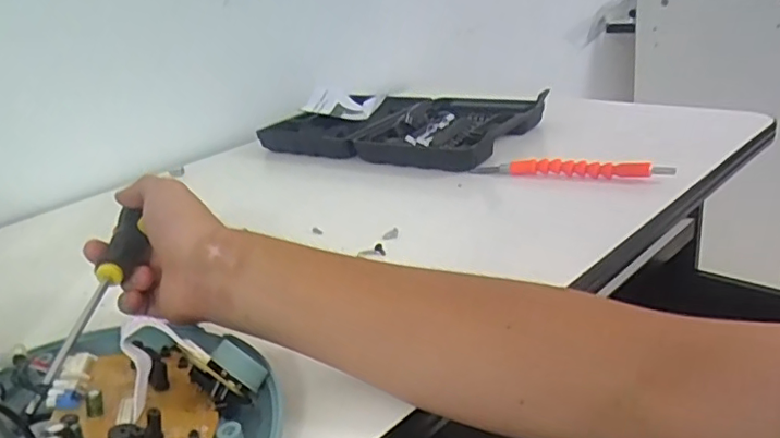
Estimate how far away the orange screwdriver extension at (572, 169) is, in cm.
63.3
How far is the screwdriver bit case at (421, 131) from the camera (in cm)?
82.3
